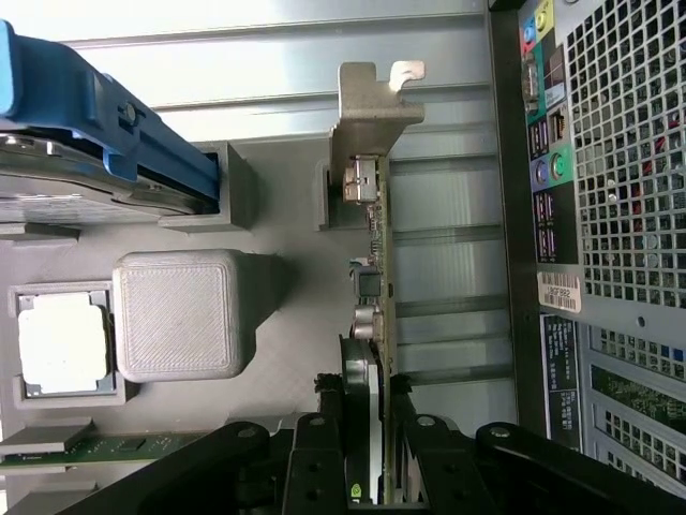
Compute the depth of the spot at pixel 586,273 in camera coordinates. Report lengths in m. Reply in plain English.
In this image, the depth of the spot at pixel 586,273 is roughly 0.180 m.

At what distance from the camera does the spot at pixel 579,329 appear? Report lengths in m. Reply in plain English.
From where the picture was taken, the spot at pixel 579,329 is about 0.223 m away.

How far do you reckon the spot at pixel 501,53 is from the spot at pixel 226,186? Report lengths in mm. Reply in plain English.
The real-world distance between the spot at pixel 501,53 and the spot at pixel 226,186 is approximately 156 mm.

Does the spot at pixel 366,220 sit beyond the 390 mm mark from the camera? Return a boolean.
false

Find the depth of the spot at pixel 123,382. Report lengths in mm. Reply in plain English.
From where the picture was taken, the spot at pixel 123,382 is about 216 mm away.

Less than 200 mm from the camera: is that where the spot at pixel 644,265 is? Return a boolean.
true

